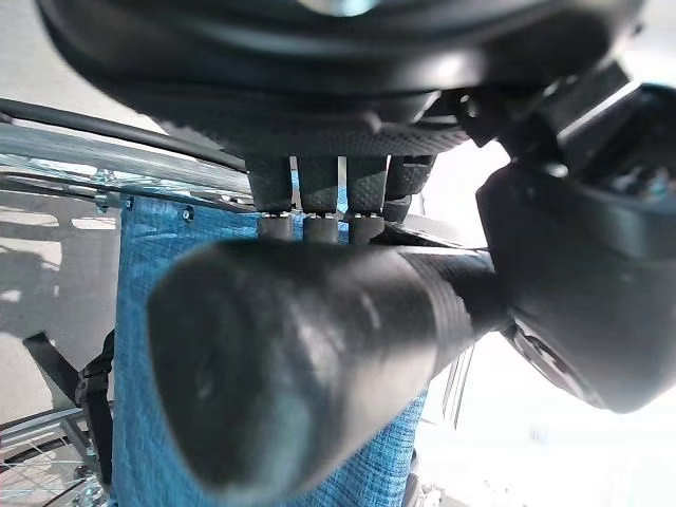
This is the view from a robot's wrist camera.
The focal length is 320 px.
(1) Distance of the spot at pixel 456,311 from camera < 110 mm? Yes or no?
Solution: Yes
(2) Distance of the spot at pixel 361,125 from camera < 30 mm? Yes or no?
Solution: No
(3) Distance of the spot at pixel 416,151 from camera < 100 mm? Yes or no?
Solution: Yes
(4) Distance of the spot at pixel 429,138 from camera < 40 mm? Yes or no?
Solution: No
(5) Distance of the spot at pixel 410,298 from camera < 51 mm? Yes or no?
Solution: No
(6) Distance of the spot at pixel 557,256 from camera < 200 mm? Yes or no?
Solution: Yes
